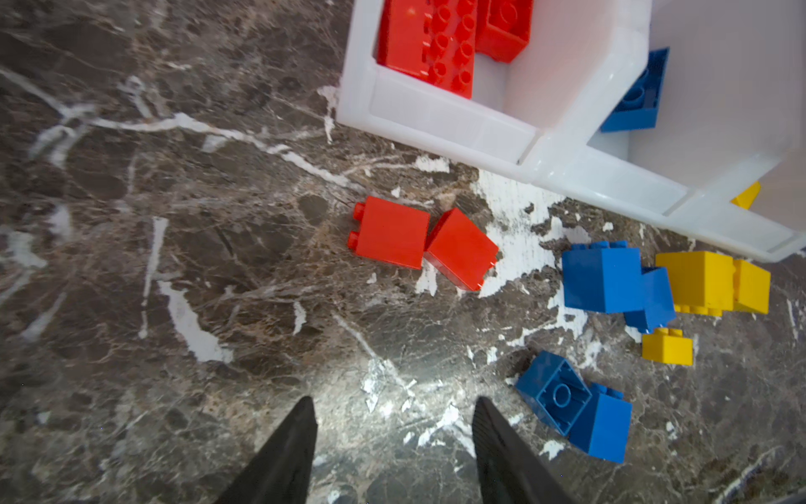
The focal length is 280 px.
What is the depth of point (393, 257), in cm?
15.8
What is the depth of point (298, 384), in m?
0.156
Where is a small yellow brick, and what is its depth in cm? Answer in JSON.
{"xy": [664, 345], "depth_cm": 21.3}
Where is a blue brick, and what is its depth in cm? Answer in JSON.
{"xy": [552, 389], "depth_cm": 17.7}
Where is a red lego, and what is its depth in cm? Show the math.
Position in the image: (390, 237)
Opposite edges: (360, 225), (425, 240)
Size in the image = sqrt((425 - 360)^2 + (240 - 225)^2) = 67 px
Real size: about 3.8 cm
Depth = focal length * real size / size in the image = 280 * 3.8 / 67 = 15.9 cm
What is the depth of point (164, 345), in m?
0.140
